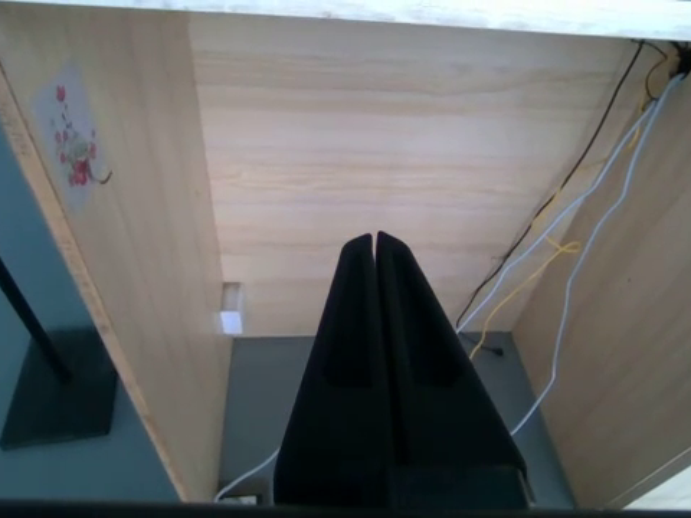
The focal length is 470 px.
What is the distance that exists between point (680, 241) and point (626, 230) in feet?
0.350

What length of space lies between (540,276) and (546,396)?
264 millimetres

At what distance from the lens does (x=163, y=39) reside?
21.62 inches

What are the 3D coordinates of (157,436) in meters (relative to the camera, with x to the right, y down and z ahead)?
(-0.215, 0.203, 0.547)

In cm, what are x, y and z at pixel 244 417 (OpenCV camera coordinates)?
(-22.0, 34.4, 103.4)

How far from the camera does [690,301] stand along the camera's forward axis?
73.5 cm

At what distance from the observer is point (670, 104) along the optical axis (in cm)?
77.4

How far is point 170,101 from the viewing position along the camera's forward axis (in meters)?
0.576

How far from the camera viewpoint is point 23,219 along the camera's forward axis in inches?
48.57

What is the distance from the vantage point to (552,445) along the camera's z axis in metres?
1.055

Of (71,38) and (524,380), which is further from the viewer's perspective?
(524,380)

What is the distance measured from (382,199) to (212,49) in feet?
1.272

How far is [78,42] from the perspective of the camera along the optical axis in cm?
34.0

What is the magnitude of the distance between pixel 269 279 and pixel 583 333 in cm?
64.0

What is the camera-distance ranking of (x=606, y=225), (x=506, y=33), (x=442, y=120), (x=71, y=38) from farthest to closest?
(x=606, y=225) → (x=442, y=120) → (x=506, y=33) → (x=71, y=38)

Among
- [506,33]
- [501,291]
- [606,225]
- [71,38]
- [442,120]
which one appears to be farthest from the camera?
[501,291]

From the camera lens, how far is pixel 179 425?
0.624 meters

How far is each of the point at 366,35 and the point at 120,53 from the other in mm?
392

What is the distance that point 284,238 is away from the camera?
95.4cm

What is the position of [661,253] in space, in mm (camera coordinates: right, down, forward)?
(502, -7, 783)

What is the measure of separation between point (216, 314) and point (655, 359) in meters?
0.756

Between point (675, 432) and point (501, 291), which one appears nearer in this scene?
point (675, 432)

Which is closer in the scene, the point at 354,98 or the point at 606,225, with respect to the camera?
the point at 354,98
